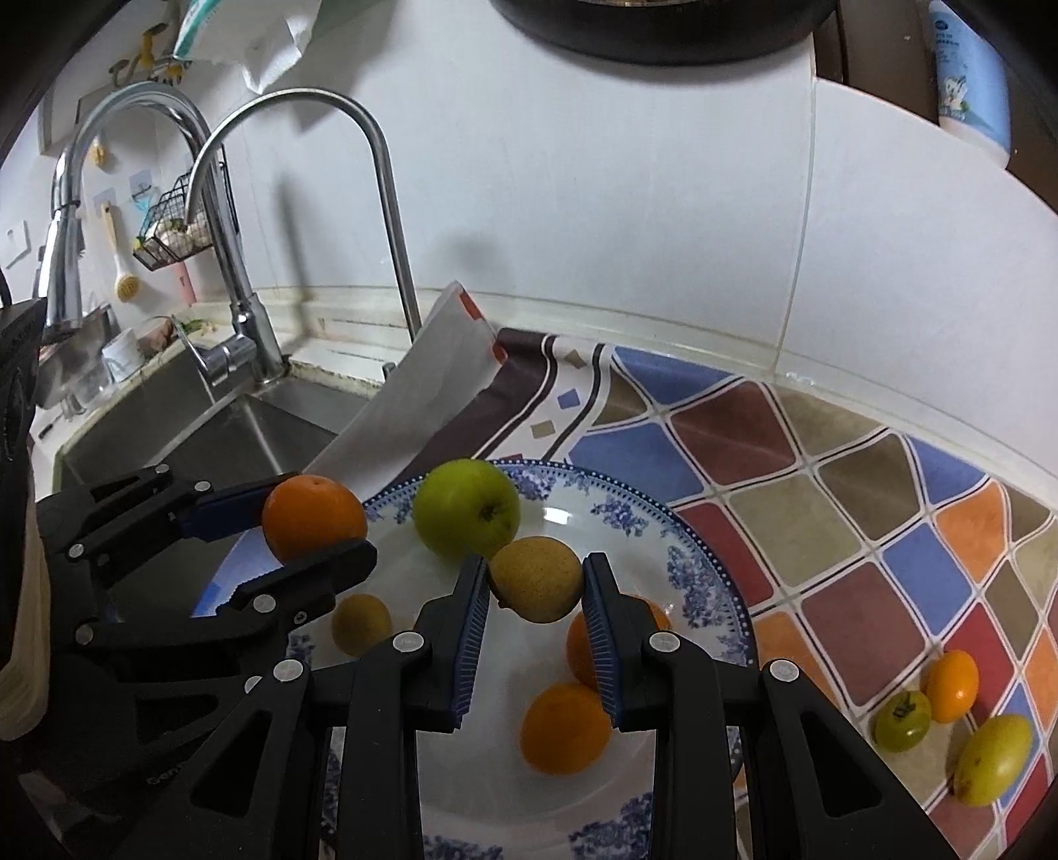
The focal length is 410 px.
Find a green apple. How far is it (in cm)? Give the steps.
Pixel: (468, 506)
Endpoints: (412, 510), (520, 510)
Apparent size = 520 − 412 = 108 px
True size ≈ 4.9 cm
Depth = focal length × true size ÷ apparent size = 410 × 4.9 ÷ 108 = 18.6 cm
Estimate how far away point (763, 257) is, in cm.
19.8
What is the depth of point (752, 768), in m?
0.053
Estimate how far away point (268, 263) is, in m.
0.429
